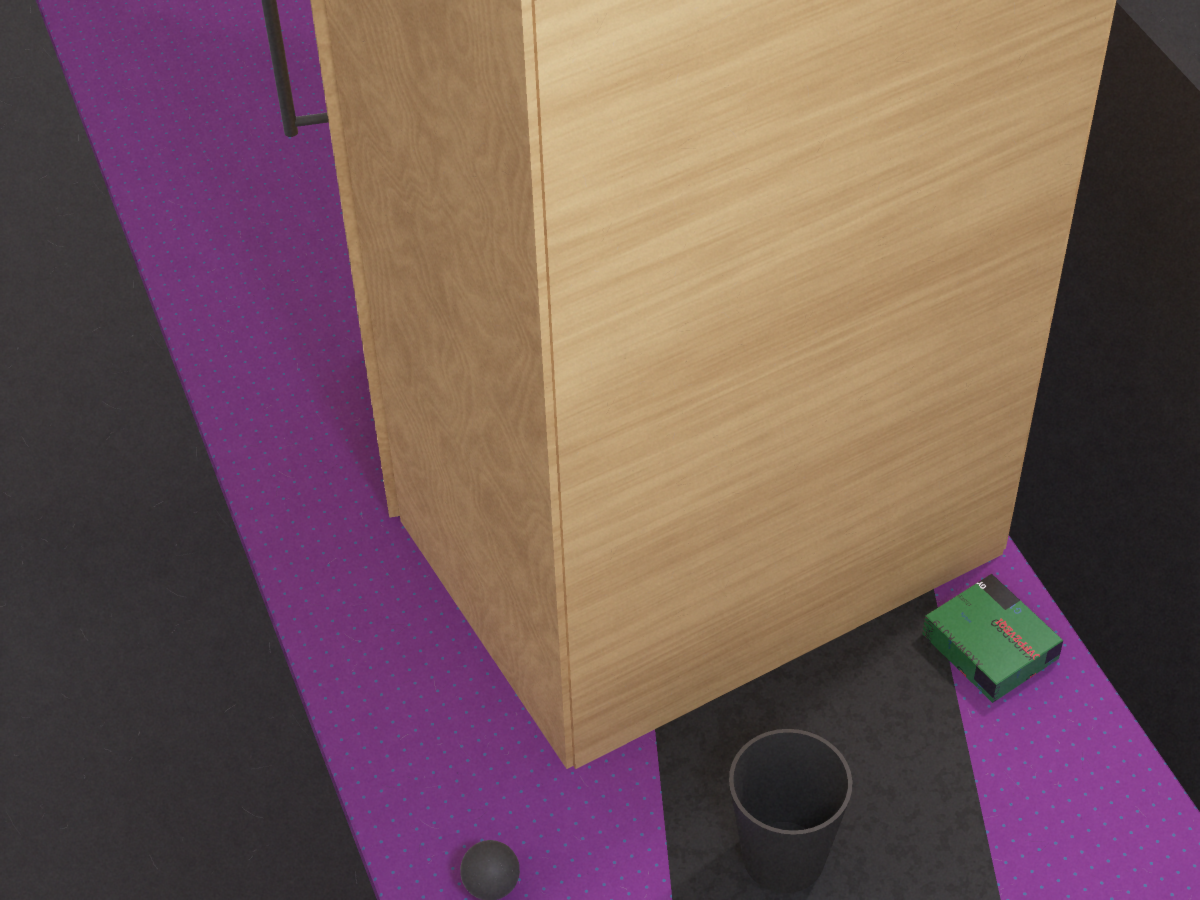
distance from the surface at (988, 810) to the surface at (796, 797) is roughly 0.5 ft
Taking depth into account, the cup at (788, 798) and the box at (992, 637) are 0.7 ft apart.
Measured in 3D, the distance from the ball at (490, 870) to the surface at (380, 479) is 1.4 ft.
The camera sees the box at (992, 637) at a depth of 5.4 ft.
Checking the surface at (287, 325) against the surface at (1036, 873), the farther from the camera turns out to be the surface at (287, 325).
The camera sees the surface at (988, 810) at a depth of 5.1 ft.
